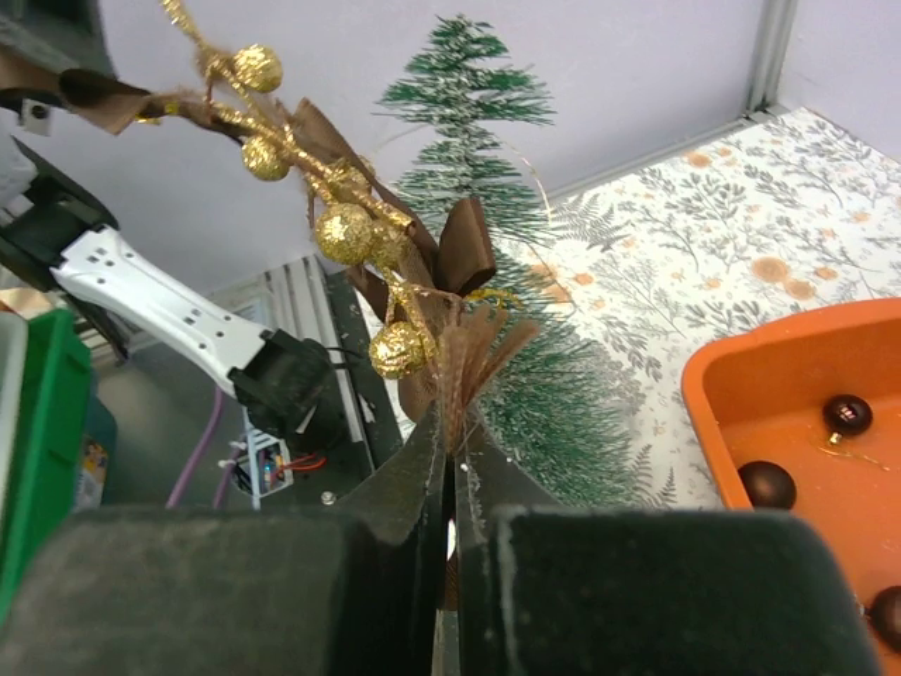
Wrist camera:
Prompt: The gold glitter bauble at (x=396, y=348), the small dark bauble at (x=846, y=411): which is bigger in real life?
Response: The small dark bauble

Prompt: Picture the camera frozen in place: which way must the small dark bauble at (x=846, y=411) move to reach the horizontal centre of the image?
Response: Left

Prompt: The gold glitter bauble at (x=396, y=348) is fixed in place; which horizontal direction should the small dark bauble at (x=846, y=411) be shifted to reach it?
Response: Left

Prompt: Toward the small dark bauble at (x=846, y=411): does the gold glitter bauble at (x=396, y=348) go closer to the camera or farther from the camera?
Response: Farther

